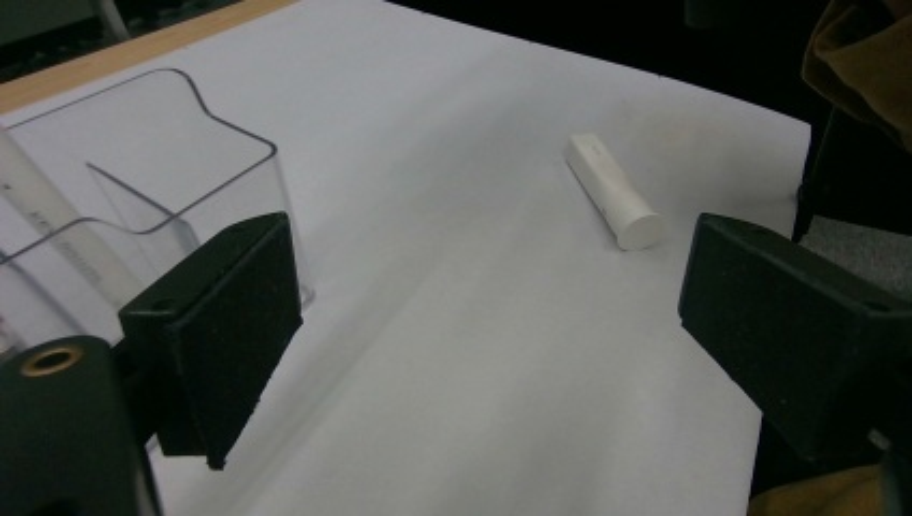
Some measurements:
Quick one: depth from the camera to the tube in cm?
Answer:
26.2 cm.
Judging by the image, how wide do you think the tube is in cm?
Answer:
2.4 cm.
